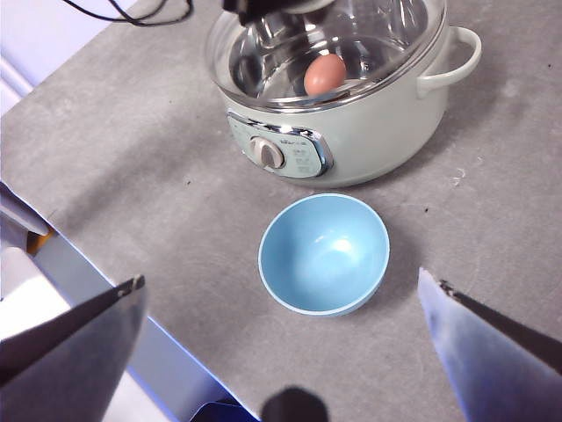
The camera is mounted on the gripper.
- How much farther forward along the approach axis is the blue bowl at pixel (324,253) than the fingertips, in millimeters?
- 245 millimeters
- fingers to the steamer at pixel (351,123) how far
Give it in millimeters.
- 248 millimeters
- Aligning with the brown egg at pixel (324,74). Lateral correction? Vertical correction, in millimeters?
- 41 millimeters right and 53 millimeters up
- How far away along the pointing direction is the brown egg at pixel (324,74) from the gripper fingertips, in millimeters?
- 347 millimeters
- In this wrist-cam shot, is the blue bowl at pixel (324,253) on the left or the right side of the fingers?
- Right
